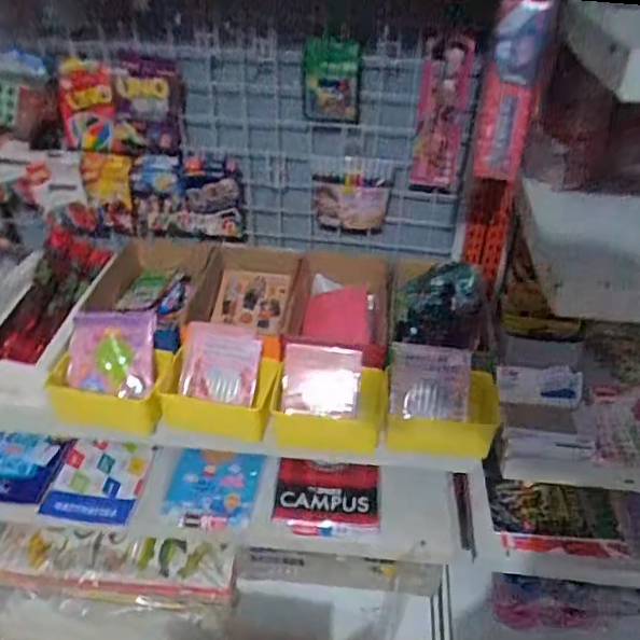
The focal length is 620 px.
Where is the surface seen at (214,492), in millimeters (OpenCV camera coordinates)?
(-190, 313, 1118)

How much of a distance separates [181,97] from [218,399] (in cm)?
45.3

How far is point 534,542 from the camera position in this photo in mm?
1044

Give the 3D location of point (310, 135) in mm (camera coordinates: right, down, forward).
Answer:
(-15, -294, 983)

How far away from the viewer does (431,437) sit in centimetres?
85.0

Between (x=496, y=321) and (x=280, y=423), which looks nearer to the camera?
(x=280, y=423)

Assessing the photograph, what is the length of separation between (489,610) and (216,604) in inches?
20.51

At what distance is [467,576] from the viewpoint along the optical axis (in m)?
1.079

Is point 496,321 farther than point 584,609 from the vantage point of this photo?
No

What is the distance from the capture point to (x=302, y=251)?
1.130 metres

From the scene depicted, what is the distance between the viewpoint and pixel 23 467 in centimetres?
108.2

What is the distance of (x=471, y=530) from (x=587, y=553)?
19.8 cm

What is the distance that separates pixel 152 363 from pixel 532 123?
628 millimetres

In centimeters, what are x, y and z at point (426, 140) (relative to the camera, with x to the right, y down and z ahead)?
(16.6, -28.0, 96.7)

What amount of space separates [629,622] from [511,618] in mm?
226

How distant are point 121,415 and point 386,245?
53.8cm

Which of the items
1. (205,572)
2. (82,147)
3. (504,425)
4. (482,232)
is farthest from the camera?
(205,572)

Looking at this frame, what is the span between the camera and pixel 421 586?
1215mm

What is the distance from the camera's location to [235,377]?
35.08 inches

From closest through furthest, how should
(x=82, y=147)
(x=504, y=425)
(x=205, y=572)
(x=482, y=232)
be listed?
1. (x=504, y=425)
2. (x=82, y=147)
3. (x=482, y=232)
4. (x=205, y=572)

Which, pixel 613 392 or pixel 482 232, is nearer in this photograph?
pixel 613 392

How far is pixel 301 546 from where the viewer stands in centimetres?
106.2

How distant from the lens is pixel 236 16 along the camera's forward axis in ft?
2.578
